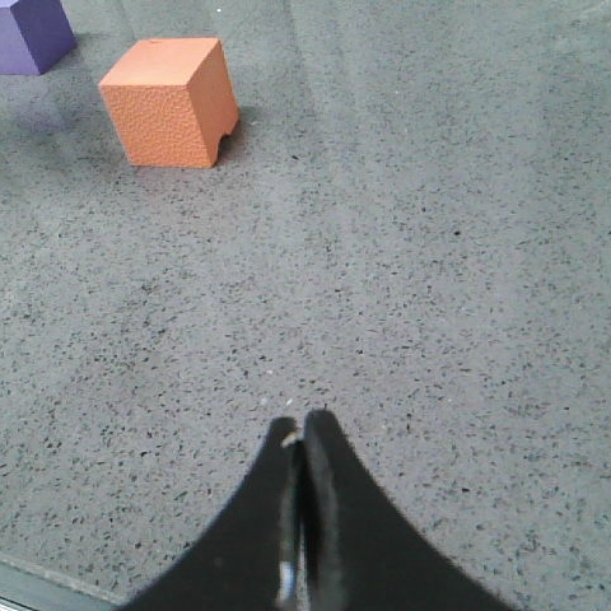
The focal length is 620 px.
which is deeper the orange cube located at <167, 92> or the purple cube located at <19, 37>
The purple cube
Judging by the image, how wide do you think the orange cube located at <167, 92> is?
8.5 cm
